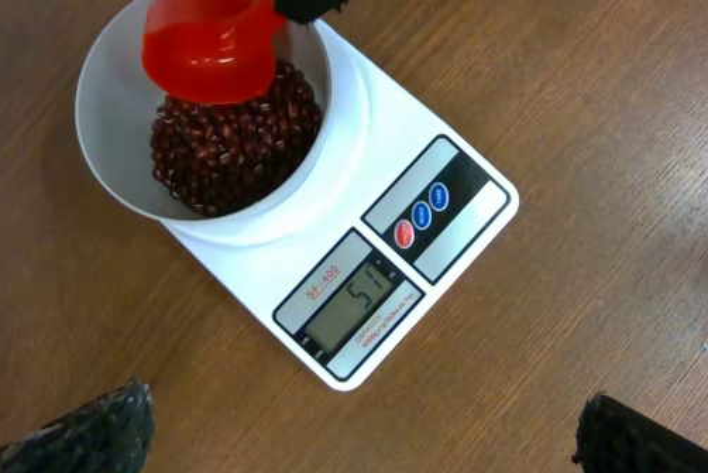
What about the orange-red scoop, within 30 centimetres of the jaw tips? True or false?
true
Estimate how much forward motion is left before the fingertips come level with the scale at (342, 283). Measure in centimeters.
15.1
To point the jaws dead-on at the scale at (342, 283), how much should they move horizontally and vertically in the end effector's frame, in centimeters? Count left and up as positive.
(+1.7, -5.3)
